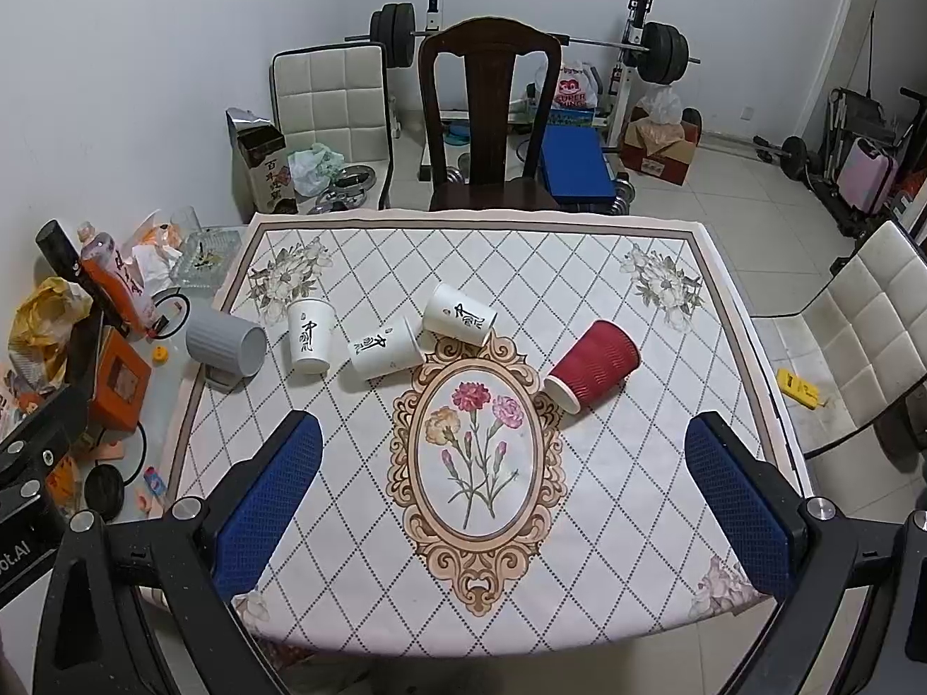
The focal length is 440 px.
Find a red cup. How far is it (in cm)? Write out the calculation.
Location: (603, 357)
Endpoints: (571, 348), (611, 389)
Size in the image = sqrt((611 - 571)**2 + (389 - 348)**2) = 57 px
Actual size ~ 7.4 cm
Depth = focal length * actual size / size in the image = 440 * 7.4 / 57 = 57.1 cm
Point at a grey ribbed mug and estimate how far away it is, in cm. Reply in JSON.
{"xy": [229, 344], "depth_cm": 49.4}
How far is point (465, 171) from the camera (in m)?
1.72
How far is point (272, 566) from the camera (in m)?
0.38
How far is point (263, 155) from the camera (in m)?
1.02
